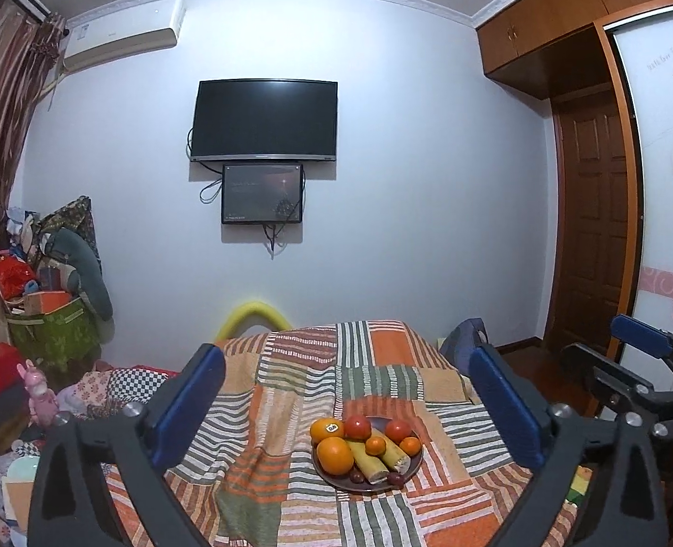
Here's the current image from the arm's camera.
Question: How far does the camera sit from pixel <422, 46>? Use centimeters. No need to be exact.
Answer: 142

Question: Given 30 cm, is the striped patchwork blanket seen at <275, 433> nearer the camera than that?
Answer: nope

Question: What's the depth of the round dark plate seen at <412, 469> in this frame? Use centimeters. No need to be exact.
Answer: 40

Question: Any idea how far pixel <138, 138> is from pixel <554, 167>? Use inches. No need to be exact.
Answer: 110

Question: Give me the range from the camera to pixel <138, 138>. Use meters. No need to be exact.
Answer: 1.21

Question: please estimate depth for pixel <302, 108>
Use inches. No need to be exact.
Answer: 52

